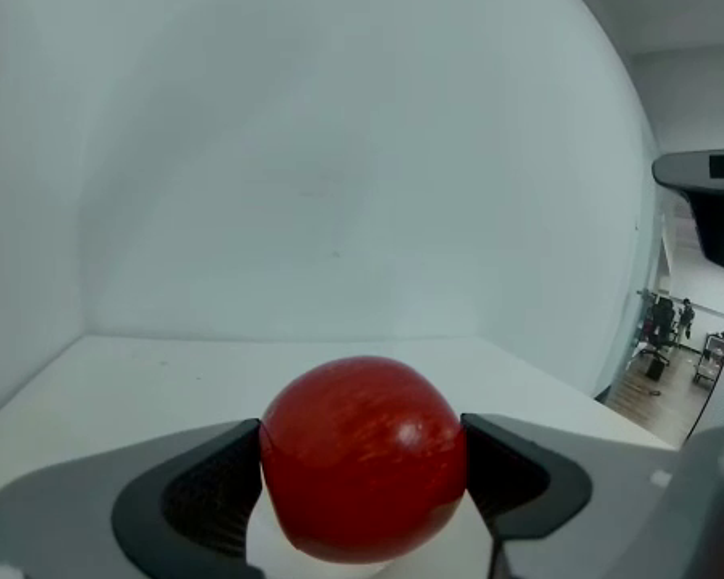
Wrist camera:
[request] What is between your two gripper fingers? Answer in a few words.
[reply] A shiny, round red object
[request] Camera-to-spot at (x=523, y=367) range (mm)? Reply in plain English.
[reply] 371 mm, roughly.
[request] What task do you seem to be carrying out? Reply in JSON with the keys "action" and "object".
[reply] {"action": "gripping", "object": "round red object"}
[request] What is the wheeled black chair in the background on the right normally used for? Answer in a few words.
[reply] Sitting on
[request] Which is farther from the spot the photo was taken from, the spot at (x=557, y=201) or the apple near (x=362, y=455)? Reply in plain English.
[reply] The spot at (x=557, y=201), by depth.
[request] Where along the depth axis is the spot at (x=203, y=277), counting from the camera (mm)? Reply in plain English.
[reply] Looks like 347 mm.
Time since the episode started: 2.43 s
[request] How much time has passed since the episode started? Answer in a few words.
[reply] 2.43 s
